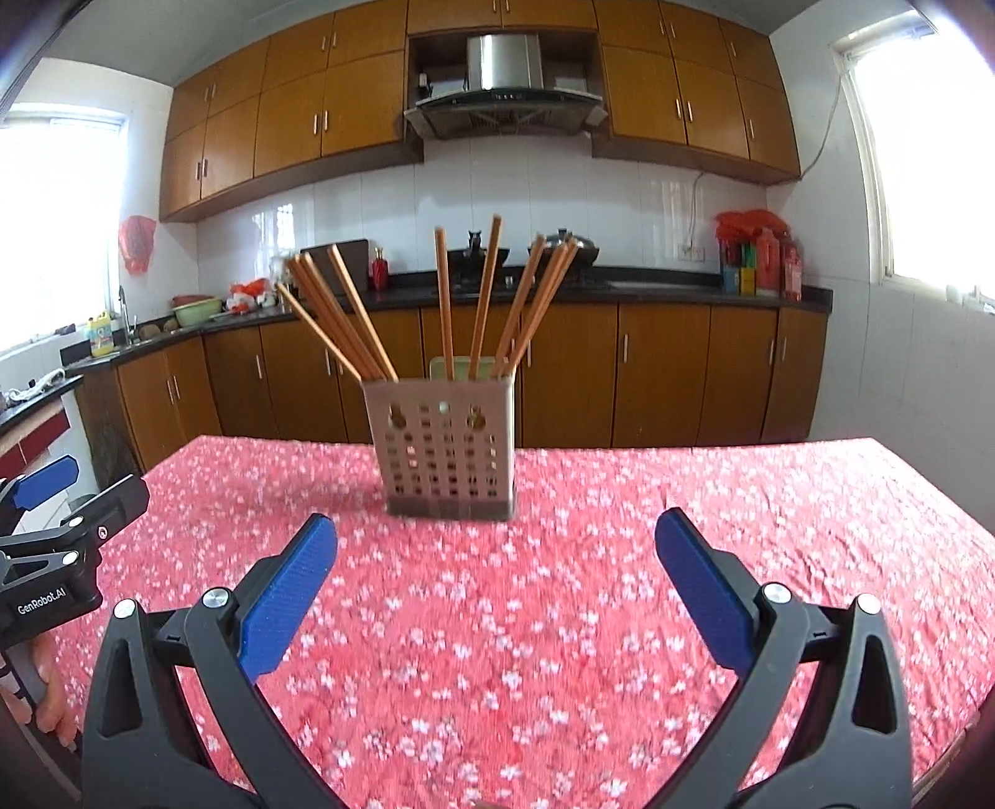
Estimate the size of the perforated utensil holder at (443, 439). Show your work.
Real span ≈ 12.8 cm
Edges: (375, 450), (513, 449)
Span in pixels = √((513 - 375)² + (450 - 449)²) = 138 px
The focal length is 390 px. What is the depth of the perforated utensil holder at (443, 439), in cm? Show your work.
Distance from the camera = focal length × real span / span in pixels = 390 × 12.8 / 138 = 36.2 cm
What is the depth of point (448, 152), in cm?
168.2
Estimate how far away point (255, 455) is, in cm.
48.2
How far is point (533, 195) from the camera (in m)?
1.753
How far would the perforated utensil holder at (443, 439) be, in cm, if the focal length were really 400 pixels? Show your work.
Distance from the camera = focal length × real span / span in pixels = 400 × 12.8 / 138 = 37.1 cm
